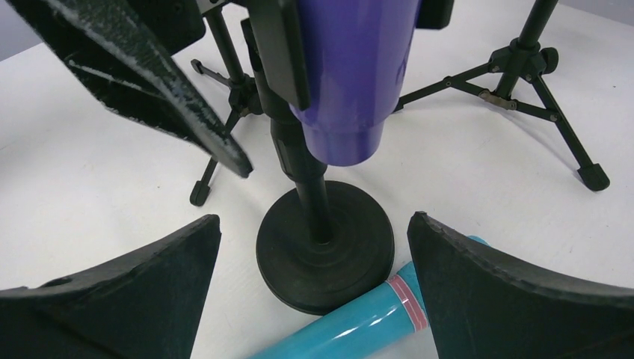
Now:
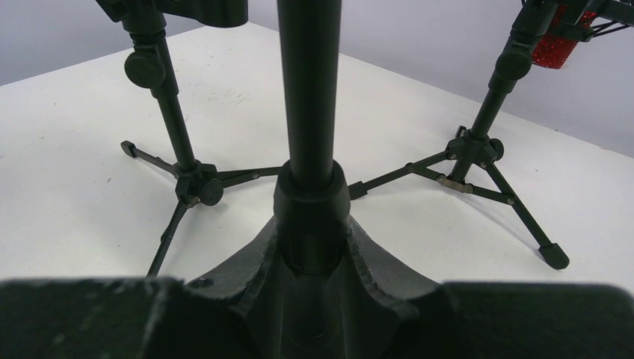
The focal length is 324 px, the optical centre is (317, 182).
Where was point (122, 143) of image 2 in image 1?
[192, 61]
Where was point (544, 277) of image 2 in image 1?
[576, 197]
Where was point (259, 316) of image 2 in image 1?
on the gripper
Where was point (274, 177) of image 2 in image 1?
hidden
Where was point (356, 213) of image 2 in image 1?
[390, 126]
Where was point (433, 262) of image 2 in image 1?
[456, 174]
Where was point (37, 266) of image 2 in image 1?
[136, 157]
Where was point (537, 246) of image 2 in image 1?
[577, 167]
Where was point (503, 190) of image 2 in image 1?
[547, 105]
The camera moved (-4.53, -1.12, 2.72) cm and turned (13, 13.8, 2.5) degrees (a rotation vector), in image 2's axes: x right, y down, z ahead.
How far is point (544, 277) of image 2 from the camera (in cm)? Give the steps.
Match in image 1: (576, 197)
Lens distortion: small
Without the rotation = (576, 197) rotated by (-13, -13.8, -2.5) degrees = (474, 257)
Parallax in x = 474 - 544 = -70 px
Pixels from centre = 474 - 317 = 157 px
Depth = (focal length × move right - pixels from centre × move ahead) / parallax = (324 × (-4.53) - 157 × 2.72) / (-70) = (-1467.72 - 427.04) / (-70) = -1894.76 / (-70) = 27.1 cm
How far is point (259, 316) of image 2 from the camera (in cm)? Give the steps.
Match in image 1: it moves with the camera, so can't triangulate
Depth by eye ≈ 6.6 cm
